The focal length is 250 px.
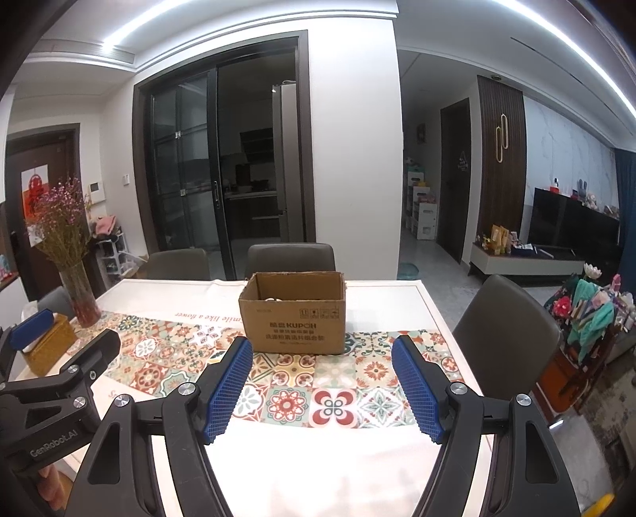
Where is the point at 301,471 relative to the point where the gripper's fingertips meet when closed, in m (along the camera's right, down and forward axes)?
(-0.035, 0.282, 0.172)

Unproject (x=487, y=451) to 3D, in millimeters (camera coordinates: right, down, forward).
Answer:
(296, 318, 272)

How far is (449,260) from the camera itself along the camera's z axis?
2908 millimetres

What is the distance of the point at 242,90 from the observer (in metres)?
2.56

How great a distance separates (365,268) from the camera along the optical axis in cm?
177.2

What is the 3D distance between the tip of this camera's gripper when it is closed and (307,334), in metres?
0.42

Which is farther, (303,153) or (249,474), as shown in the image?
(303,153)

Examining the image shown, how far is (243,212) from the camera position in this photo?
3618mm

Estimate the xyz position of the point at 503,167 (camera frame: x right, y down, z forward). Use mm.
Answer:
(1968, -1152, 1924)

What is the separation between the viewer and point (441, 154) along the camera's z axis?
3037mm

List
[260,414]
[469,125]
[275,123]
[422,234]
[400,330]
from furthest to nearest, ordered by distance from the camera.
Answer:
[422,234] → [469,125] → [275,123] → [400,330] → [260,414]

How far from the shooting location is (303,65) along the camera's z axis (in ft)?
3.87

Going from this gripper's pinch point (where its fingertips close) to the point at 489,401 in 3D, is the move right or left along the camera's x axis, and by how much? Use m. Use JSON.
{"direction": "right", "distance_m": 0.065}

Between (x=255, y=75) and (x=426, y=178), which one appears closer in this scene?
(x=255, y=75)

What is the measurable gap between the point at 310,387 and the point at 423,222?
11.855 feet

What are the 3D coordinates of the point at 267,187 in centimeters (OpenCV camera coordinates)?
(-88.1, -138.8, 371.8)

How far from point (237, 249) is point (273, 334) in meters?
3.10

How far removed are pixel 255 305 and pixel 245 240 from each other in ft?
11.23

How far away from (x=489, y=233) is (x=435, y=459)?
2.70m

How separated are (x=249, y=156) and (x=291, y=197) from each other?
91.45 inches

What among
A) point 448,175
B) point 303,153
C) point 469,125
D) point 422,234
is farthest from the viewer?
point 422,234

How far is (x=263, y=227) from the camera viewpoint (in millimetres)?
3677

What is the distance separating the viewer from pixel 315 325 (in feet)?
1.71

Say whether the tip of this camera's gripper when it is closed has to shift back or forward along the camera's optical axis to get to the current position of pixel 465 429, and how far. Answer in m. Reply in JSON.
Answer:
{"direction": "back", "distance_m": 0.071}

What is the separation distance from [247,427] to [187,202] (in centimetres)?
190.6

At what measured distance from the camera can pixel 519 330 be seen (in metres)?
0.47
